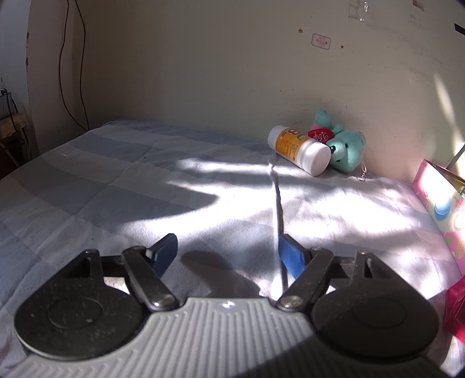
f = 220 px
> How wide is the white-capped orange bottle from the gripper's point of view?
47mm.
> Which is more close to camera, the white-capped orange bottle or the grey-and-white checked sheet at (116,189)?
The grey-and-white checked sheet.
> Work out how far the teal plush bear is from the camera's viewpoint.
313mm.
